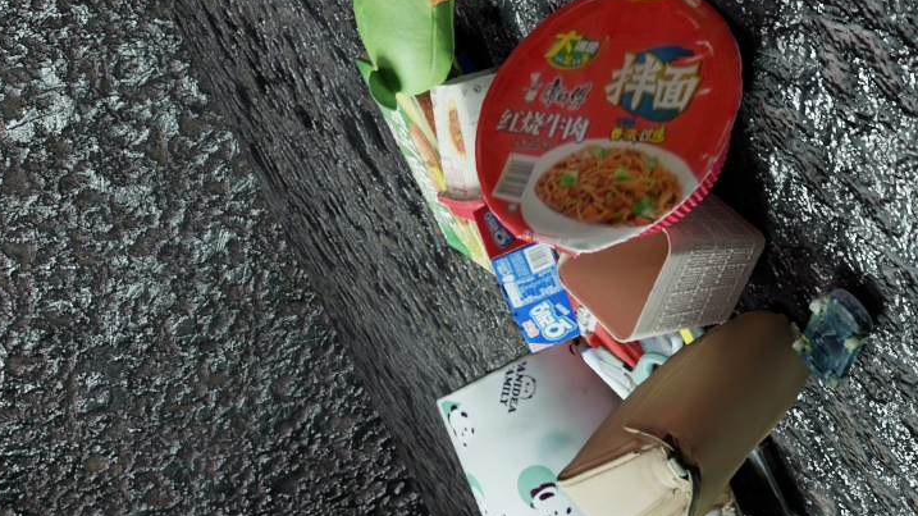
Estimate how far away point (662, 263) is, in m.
0.794
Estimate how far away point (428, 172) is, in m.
1.145
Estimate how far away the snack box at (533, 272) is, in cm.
107.6
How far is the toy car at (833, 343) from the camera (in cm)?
79.4
